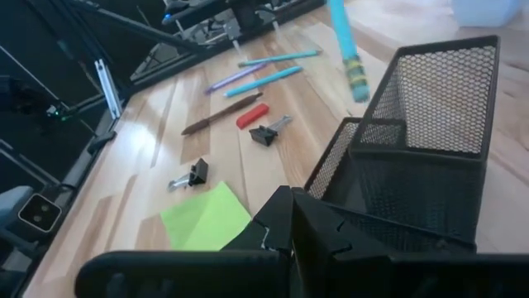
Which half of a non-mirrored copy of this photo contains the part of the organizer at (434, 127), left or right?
Right
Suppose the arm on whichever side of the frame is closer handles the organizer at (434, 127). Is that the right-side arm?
Yes
